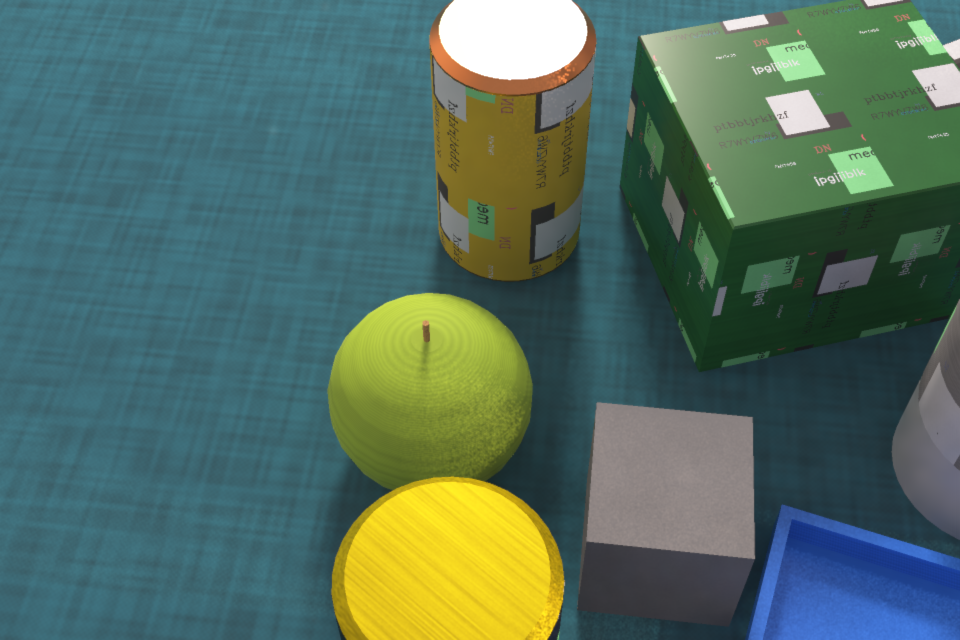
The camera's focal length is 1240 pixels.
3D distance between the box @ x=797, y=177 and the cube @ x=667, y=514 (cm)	14.2
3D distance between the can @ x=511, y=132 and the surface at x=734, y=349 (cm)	13.5
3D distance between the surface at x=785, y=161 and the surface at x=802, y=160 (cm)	0.7
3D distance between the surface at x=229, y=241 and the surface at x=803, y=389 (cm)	27.0
